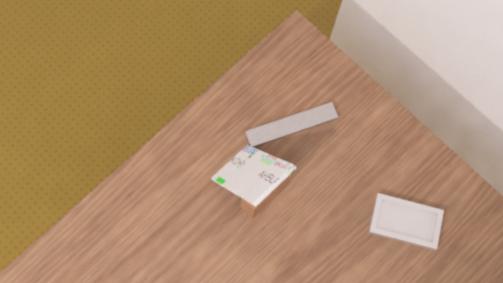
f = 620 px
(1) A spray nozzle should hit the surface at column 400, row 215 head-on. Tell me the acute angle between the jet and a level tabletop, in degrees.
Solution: 90°
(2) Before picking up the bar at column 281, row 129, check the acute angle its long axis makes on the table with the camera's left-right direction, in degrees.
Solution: 20°
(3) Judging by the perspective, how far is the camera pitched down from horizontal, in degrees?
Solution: 72°
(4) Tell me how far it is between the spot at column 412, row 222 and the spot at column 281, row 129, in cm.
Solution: 28.8 cm
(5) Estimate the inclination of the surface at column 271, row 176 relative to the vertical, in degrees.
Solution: 38°
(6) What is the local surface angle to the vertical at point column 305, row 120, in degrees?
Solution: 90°
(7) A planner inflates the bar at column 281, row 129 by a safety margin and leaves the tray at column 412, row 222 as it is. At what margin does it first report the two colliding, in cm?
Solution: 15.9 cm
